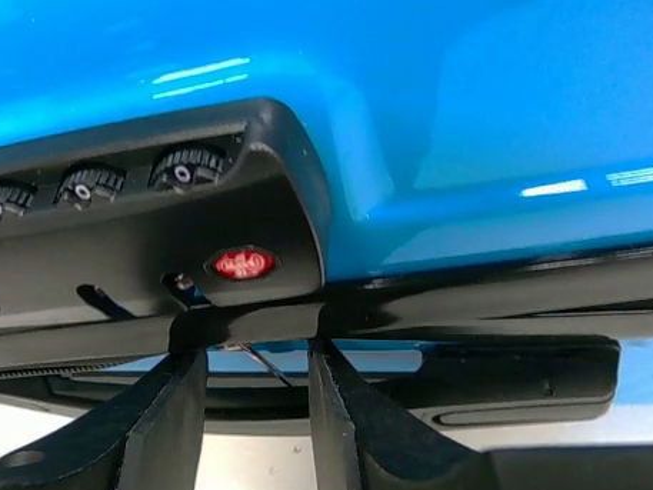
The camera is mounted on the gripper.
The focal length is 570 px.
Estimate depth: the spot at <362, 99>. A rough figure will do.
0.09 meters

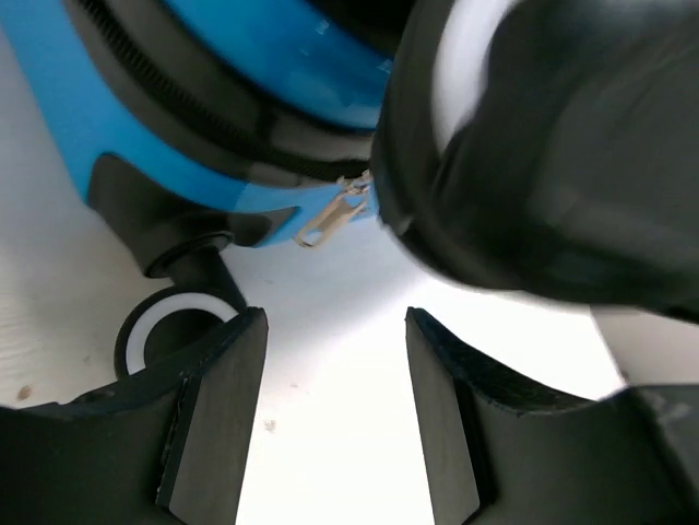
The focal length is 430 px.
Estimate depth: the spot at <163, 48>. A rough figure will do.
0.12 meters

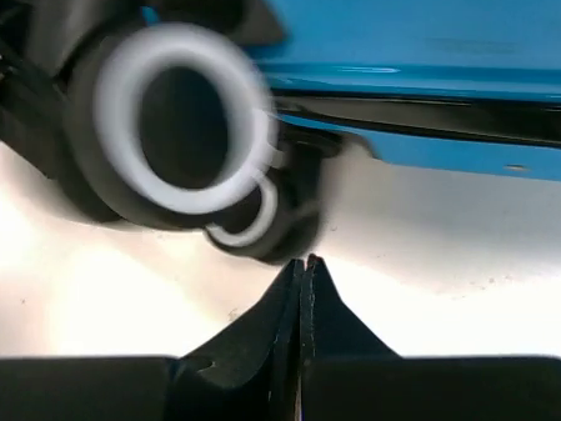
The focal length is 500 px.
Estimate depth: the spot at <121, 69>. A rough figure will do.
0.14 meters

